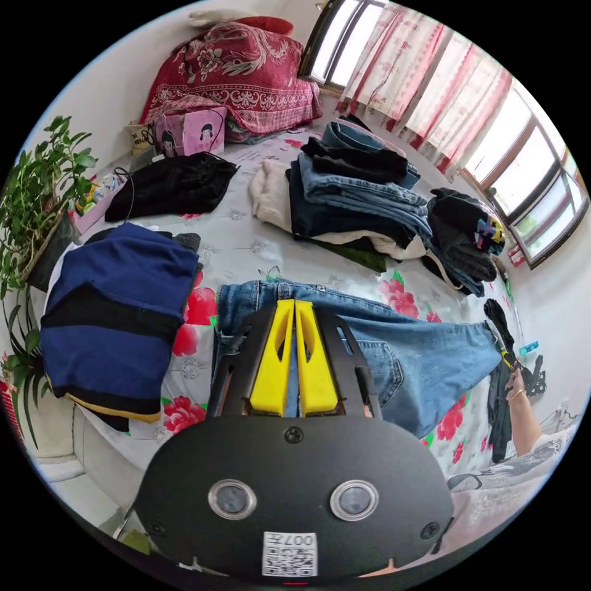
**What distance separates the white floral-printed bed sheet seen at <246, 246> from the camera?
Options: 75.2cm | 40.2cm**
40.2cm

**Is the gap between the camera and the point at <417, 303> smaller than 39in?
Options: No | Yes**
Yes

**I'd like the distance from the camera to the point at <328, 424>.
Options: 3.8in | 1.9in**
1.9in

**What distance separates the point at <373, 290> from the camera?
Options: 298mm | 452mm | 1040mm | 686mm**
452mm

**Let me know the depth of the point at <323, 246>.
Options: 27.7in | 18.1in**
18.1in

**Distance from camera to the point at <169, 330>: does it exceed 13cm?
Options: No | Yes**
Yes

